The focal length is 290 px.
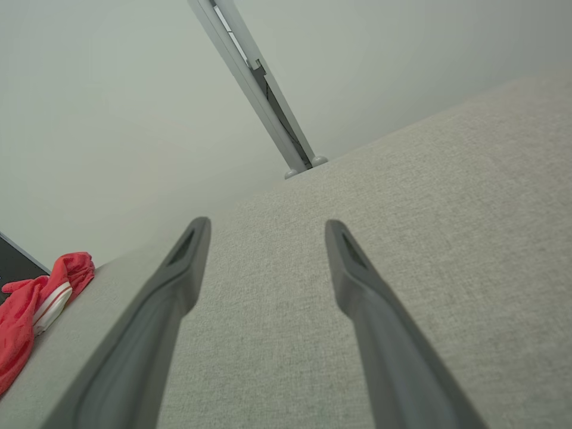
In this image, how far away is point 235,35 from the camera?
576mm

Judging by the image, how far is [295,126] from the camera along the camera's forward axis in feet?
2.24

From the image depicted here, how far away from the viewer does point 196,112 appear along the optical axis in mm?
662

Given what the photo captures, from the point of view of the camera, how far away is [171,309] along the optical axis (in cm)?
7.3

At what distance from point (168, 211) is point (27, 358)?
0.49 m

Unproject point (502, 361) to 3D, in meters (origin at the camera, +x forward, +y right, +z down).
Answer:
(0.144, 0.105, 0.072)

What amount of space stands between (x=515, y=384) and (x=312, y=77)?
23.86 inches

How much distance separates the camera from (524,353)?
14.1cm

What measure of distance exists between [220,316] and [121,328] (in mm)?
210

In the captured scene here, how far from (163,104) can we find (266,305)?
0.59 m

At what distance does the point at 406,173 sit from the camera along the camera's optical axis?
29.2 centimetres

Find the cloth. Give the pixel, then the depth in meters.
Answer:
(11,333), 0.395 meters

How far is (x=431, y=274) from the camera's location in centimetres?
19.4

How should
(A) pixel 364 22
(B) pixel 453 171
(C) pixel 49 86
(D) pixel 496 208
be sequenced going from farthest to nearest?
(C) pixel 49 86, (A) pixel 364 22, (B) pixel 453 171, (D) pixel 496 208

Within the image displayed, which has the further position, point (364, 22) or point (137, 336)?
point (364, 22)

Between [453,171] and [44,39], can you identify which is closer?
[453,171]

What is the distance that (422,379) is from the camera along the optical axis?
0.06 metres

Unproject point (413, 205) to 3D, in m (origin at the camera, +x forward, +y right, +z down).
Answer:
(0.250, 0.107, -0.008)
